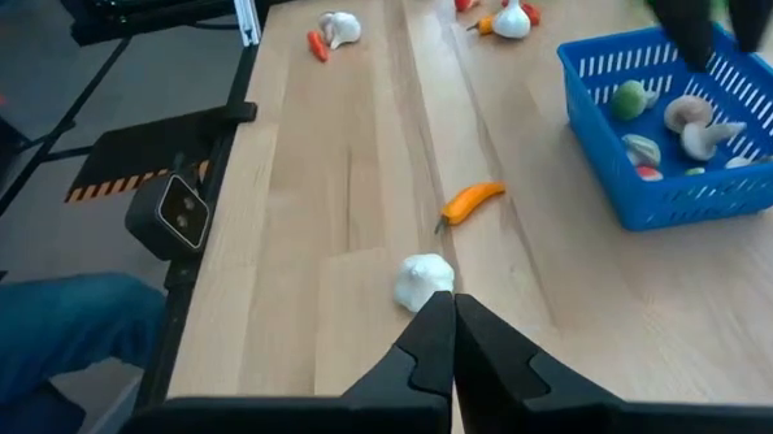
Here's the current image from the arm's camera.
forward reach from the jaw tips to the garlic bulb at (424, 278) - 12.2 cm
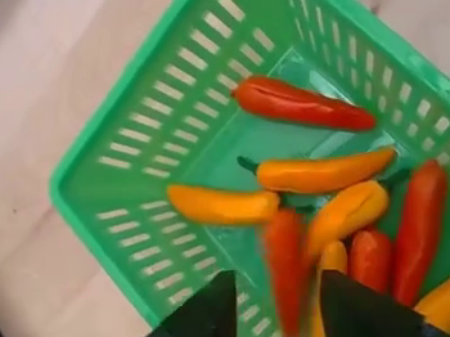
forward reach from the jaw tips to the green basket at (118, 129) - 5.2 cm
